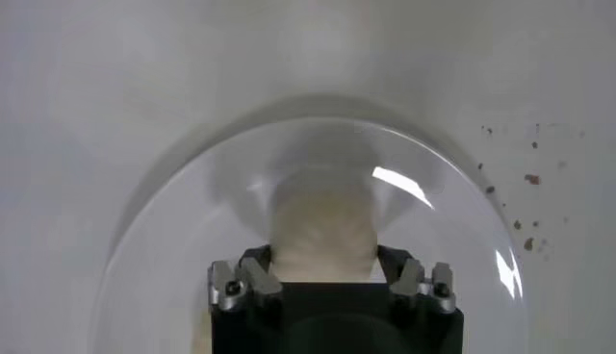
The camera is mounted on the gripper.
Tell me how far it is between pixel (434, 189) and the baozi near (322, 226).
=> 9.0 centimeters.
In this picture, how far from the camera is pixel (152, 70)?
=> 23.1 centimeters.
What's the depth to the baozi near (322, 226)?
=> 22.6 centimeters.
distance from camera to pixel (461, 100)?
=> 26.2 centimeters.
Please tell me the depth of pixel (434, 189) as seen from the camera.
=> 23.8 centimeters.
